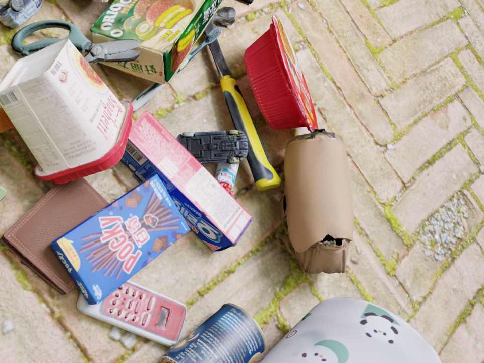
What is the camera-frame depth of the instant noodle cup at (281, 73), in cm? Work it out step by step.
Edge pixels: (271, 17), (315, 130)
Real size parallel to the image plane: about 18.8 cm
Size in the image = sqrt((315 - 271)^2 + (130 - 17)^2) = 121 px
Focal length: about 460 px
Depth = focal length * real size / size in the image = 460 * 18.8 / 121 = 71.5 cm
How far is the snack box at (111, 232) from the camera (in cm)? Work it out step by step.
Edge pixels: (70, 275), (176, 206)
Real size parallel to the image plane: about 15.2 cm
Size in the image = sqrt((176 - 70)^2 + (275 - 206)^2) = 126 px
Depth = focal length * real size / size in the image = 460 * 15.2 / 126 = 55.5 cm
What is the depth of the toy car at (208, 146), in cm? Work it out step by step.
Edge pixels: (178, 140), (247, 139)
Real size parallel to the image plane: about 9.9 cm
Size in the image = sqrt((247 - 178)^2 + (140 - 139)^2) = 69 px
Depth = focal length * real size / size in the image = 460 * 9.9 / 69 = 66.0 cm
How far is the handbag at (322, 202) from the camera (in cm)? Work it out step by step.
Edge pixels: (318, 129), (317, 273)
Real size parallel to the image plane: about 20.8 cm
Size in the image = sqrt((318 - 317)^2 + (273 - 129)^2) = 144 px
Depth = focal length * real size / size in the image = 460 * 20.8 / 144 = 66.4 cm
